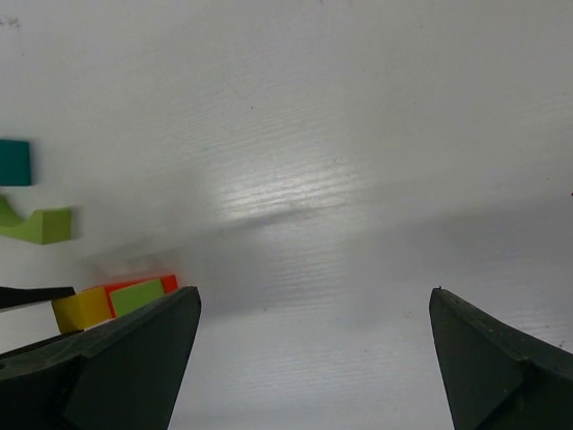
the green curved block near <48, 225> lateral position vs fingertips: Left 0.202 m
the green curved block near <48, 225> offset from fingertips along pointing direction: 0.120 m
